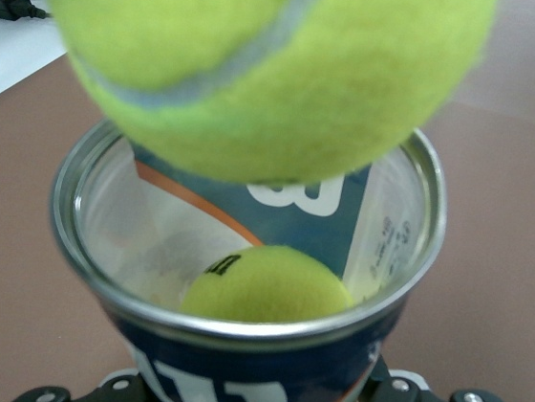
In the plane normal to the approach direction, the tool must move to align with the can at 139,224 by four centimetres to the left and six centimetres up.
Getting the fingertips onto the ball at 265,282 requires moving zero centimetres to the left, four centimetres up and two centimetres back.
